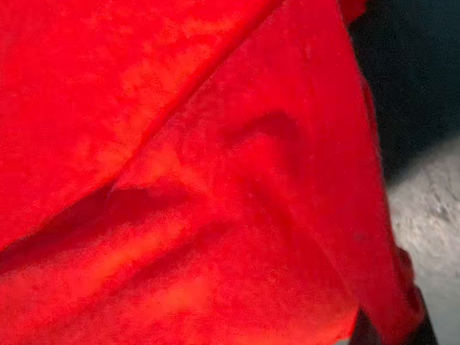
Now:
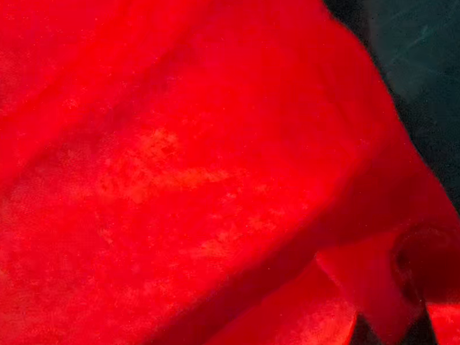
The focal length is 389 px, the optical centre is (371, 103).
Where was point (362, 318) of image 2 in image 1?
on the gripper
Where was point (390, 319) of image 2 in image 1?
on the gripper
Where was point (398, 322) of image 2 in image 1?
on the gripper
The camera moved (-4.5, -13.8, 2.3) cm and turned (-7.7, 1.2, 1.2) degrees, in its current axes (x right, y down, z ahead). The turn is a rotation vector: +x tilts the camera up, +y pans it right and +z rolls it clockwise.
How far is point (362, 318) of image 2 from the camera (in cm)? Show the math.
Match in image 1: it moves with the camera, so can't triangulate
Depth ≈ 8.2 cm
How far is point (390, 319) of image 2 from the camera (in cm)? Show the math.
Match in image 1: it moves with the camera, so can't triangulate
Depth ≈ 8.1 cm
